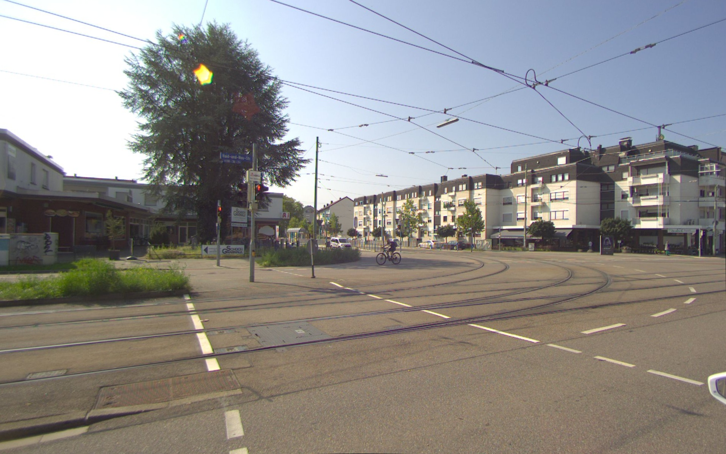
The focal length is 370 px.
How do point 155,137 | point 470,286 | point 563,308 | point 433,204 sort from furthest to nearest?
point 433,204
point 155,137
point 470,286
point 563,308

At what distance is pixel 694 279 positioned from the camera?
14740mm

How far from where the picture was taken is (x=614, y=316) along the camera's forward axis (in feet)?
24.6

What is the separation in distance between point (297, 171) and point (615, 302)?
32.0 metres

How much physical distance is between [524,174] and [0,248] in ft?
203

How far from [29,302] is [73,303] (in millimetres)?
895

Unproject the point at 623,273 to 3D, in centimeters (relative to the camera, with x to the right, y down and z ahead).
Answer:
(1143, 188, 1653)

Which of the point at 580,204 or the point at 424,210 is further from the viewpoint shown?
the point at 424,210

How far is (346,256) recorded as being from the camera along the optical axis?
27.7m

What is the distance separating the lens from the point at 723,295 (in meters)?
10.5

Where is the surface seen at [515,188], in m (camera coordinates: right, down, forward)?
(25.24, -6.54, 62.49)

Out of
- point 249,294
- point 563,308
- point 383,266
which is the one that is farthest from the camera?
point 383,266

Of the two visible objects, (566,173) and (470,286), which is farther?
(566,173)

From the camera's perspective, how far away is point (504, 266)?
19634 mm

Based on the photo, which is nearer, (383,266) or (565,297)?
(565,297)

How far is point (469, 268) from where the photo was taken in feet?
58.6

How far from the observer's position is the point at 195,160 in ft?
102

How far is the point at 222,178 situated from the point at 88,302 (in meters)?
23.6

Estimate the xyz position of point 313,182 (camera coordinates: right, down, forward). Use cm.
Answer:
(-547, -475, 3906)

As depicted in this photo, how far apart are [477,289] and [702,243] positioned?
197 ft

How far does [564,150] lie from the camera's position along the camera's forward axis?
193 ft

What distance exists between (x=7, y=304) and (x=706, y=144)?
75.9 meters

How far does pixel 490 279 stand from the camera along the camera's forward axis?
13.9 metres
